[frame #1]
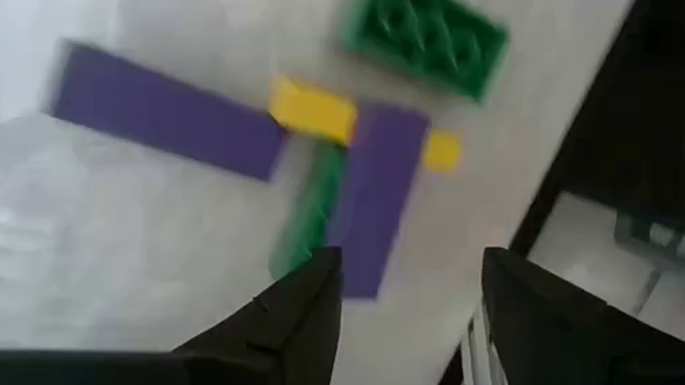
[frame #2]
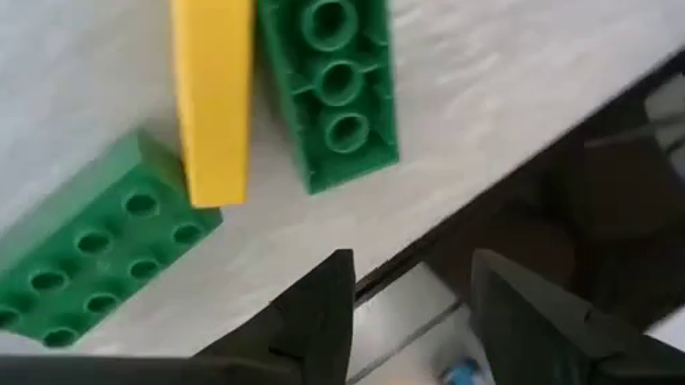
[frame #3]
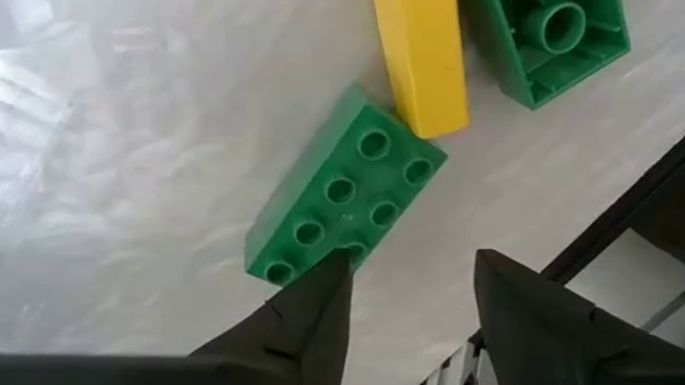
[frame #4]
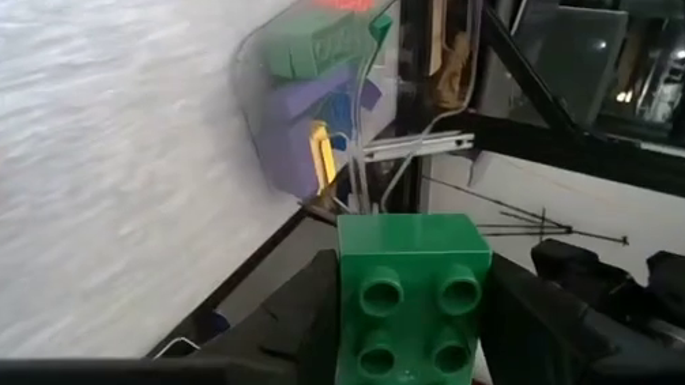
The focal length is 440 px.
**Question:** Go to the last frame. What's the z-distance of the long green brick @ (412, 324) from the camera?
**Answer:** about 0.091 m

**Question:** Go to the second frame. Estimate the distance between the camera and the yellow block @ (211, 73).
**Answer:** about 0.099 m

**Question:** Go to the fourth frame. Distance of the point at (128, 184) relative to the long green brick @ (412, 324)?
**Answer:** about 0.225 m

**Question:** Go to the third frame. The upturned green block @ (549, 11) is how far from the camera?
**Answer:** about 0.109 m

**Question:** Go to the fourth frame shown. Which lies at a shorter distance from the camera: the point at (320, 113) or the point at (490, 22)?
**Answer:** the point at (320, 113)

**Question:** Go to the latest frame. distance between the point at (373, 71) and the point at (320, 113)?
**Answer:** about 0.184 m

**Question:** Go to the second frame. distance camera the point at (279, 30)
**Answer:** about 0.107 m

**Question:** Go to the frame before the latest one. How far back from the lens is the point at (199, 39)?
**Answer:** about 0.118 m

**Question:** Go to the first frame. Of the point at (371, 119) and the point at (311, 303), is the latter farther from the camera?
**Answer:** no

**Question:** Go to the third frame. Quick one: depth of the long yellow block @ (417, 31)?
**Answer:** about 0.104 m

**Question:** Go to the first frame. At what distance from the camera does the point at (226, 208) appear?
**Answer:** about 0.186 m

